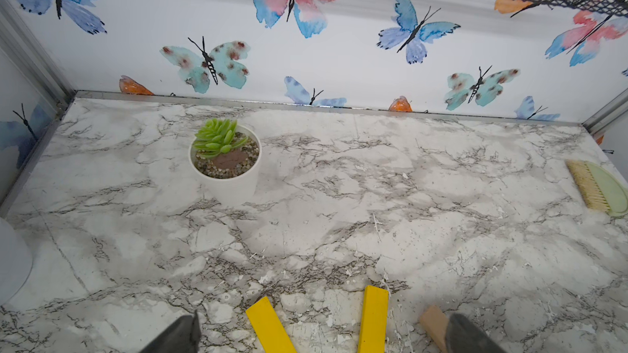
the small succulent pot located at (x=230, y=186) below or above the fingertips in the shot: above
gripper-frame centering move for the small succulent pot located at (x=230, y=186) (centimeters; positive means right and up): [-11, -7]
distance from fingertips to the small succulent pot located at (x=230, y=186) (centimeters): 27
